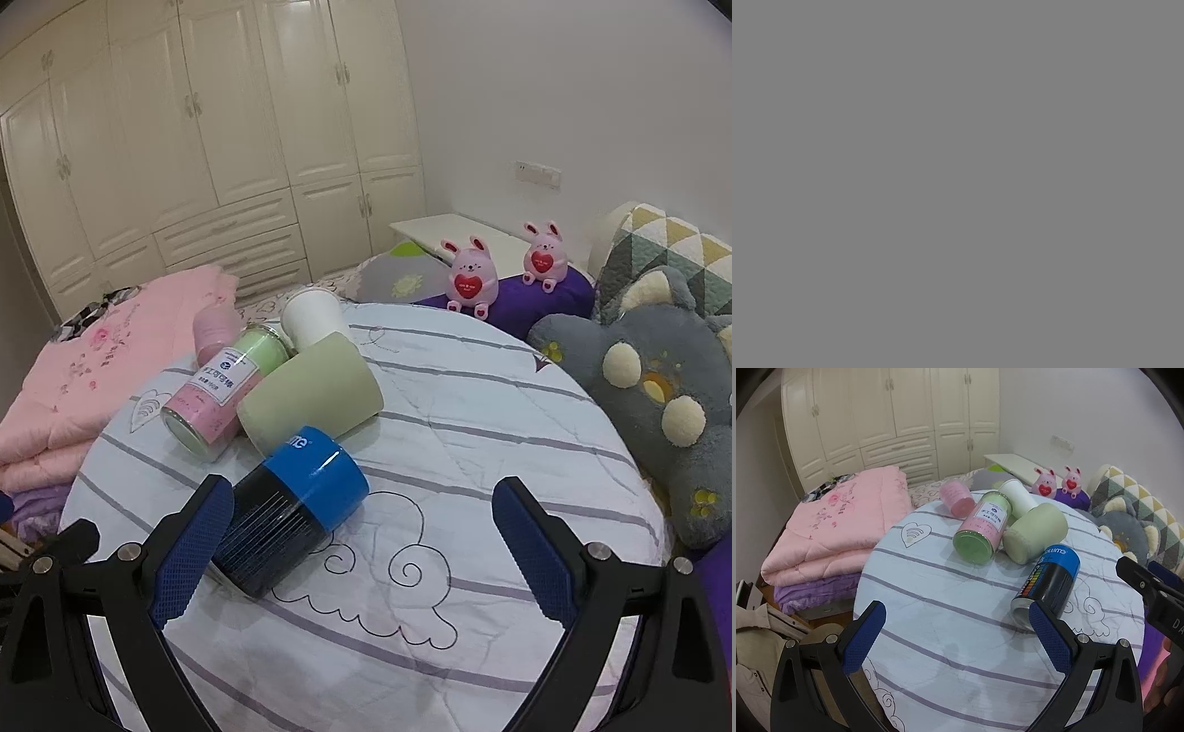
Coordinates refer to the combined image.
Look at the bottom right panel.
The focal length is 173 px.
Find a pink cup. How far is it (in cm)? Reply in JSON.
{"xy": [957, 498], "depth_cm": 32.5}
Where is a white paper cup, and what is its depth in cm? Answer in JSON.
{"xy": [1017, 498], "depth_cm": 31.3}
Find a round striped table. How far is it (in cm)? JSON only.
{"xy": [937, 648], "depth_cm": 18.2}
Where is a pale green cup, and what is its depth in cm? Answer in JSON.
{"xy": [1035, 533], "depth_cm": 23.7}
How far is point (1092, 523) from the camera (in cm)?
34.2
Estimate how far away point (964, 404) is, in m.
1.325
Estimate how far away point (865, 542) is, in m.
0.625
